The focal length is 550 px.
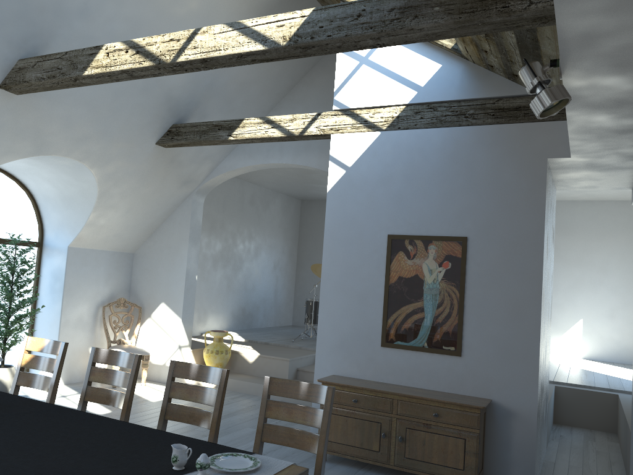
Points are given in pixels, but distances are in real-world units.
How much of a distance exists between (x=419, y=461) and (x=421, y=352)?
915 millimetres

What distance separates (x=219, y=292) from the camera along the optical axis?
1020 centimetres

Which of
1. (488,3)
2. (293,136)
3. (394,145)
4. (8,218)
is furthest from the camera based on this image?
(8,218)

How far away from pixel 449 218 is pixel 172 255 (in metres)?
4.47

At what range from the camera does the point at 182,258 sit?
7842 mm

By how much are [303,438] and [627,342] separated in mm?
8685

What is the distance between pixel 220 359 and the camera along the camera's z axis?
7819 mm

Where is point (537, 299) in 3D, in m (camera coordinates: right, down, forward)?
(1.83, 0.52, 4.55)

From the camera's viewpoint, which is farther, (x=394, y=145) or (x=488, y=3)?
(x=394, y=145)

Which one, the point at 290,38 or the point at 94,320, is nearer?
the point at 290,38

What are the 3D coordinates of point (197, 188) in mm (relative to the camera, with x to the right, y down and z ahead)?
(-1704, -704, 7848)

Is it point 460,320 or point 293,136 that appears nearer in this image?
point 460,320

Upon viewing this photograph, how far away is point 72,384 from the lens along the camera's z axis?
7.27 meters

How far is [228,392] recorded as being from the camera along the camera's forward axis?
24.5 ft

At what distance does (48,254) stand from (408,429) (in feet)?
17.6

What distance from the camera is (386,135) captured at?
17.3ft

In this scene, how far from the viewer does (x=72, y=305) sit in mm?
7299

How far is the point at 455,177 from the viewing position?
4952 millimetres

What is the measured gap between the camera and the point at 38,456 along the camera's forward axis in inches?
96.1

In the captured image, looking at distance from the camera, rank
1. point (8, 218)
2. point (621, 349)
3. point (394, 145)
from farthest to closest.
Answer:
point (621, 349) → point (8, 218) → point (394, 145)

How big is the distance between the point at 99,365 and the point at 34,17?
4890mm

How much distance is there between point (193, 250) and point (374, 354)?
148 inches

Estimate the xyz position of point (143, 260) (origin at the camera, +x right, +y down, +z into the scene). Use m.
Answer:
(-2.57, 0.35, 8.16)
